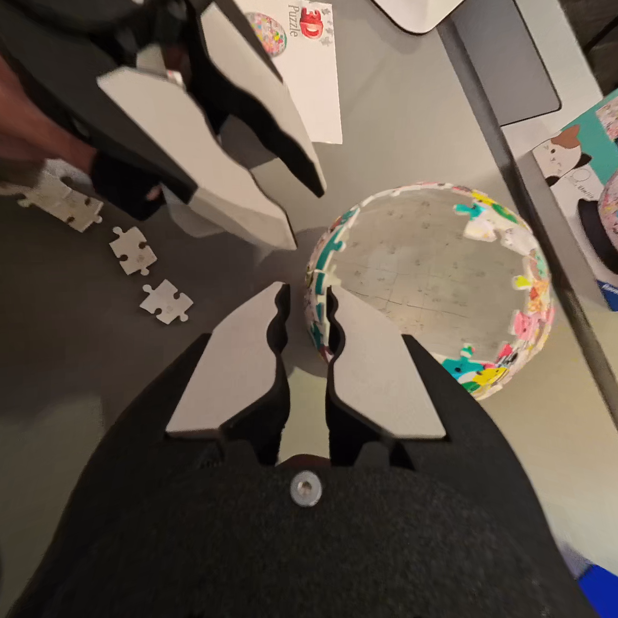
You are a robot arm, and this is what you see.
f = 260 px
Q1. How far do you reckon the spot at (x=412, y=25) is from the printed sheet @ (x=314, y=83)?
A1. Approximately 13.0 centimetres.

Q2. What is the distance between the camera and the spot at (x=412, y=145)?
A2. Looks like 25.6 centimetres.

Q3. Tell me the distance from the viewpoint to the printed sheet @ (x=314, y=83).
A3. Depth: 24.5 centimetres.

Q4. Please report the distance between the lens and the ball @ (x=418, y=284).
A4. Roughly 11.3 centimetres from the viewpoint.

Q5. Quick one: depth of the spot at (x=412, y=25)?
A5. About 26.7 centimetres from the camera.

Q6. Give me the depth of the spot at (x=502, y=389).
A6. The depth is 24.1 centimetres.

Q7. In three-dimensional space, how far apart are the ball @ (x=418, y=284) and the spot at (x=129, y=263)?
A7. Close to 20.5 centimetres.

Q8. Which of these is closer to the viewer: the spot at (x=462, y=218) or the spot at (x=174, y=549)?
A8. The spot at (x=174, y=549) is nearer the lens.

